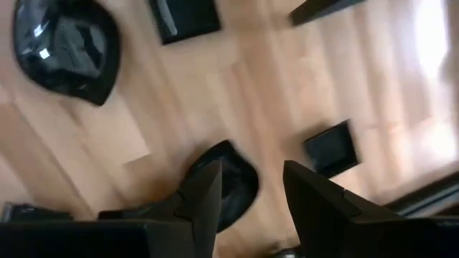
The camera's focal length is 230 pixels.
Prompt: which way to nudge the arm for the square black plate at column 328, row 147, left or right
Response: Right

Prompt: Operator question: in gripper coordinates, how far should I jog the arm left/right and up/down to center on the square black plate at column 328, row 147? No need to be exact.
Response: Right by 10 centimeters; down by 6 centimeters

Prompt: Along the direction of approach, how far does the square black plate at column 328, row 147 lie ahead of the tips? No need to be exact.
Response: Roughly 15 centimeters

